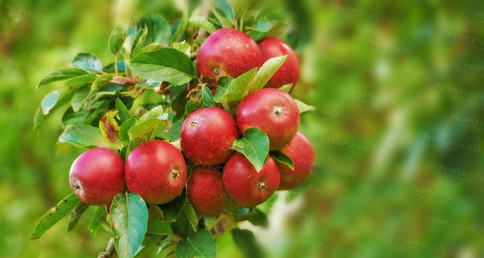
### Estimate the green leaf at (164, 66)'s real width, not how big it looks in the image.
roughly 3.7 cm

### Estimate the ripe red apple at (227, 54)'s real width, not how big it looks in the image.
roughly 7.2 cm

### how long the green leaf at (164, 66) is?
roughly 7.0 cm

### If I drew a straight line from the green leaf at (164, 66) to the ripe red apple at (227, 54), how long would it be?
roughly 7.0 cm

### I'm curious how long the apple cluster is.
roughly 24.1 cm

